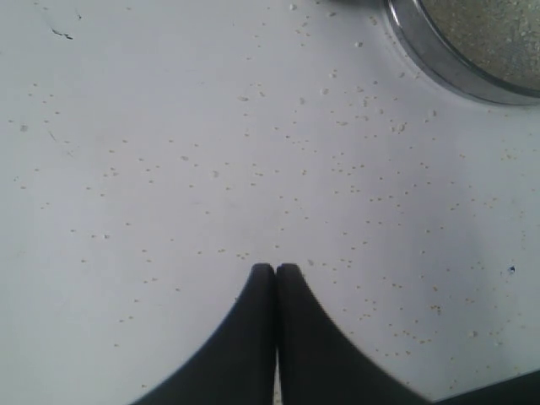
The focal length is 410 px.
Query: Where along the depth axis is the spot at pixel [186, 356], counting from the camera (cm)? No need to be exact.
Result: 28 cm
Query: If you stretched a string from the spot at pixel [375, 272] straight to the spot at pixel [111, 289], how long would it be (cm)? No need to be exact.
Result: 18 cm
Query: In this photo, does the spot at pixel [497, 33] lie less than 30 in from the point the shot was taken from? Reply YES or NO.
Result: YES
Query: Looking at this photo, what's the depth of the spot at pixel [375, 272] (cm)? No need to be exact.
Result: 30 cm
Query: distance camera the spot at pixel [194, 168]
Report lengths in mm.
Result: 288 mm
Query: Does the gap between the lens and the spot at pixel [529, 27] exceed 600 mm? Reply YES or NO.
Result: NO
